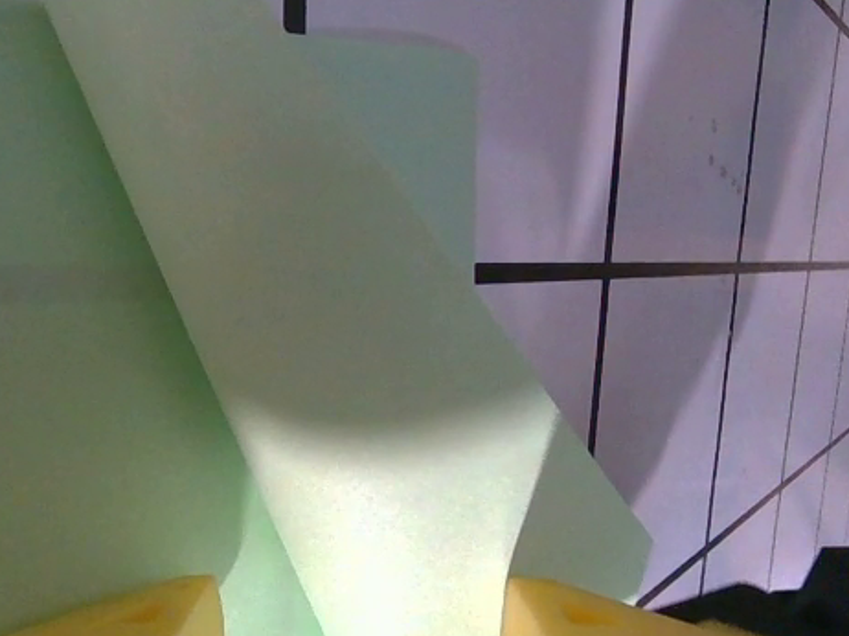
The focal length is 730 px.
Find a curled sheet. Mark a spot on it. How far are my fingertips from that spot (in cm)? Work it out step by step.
Where the fingertips would meet: at (358, 612), depth ≈ 9.4 cm
Curled sheet: at (397, 434), depth ≈ 9.0 cm
Ahead = object depth - fingertip depth = 9.0 - 9.4 = -0.4 cm
Right of the fingertips ≈ 0.5 cm
Down from the fingertips ≈ -2.3 cm
Straight-line distance = sqrt(ahead^2 + right^2 + down^2) = sqrt((-0.4)^2 + 0.5^2 + (-2.3)^2) = 2.4 cm
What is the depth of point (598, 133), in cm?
16.0
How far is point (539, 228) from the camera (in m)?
0.147
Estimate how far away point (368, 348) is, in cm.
8.7
